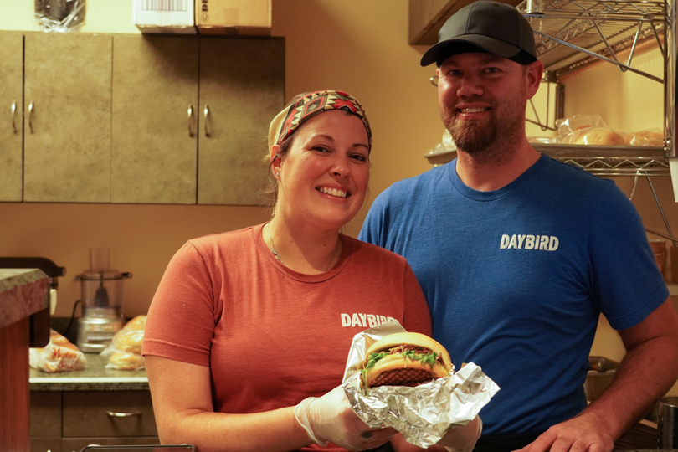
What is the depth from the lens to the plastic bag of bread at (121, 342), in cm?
243.8
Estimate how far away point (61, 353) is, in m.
2.334
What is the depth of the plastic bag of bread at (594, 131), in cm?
169.9
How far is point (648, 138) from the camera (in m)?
1.589
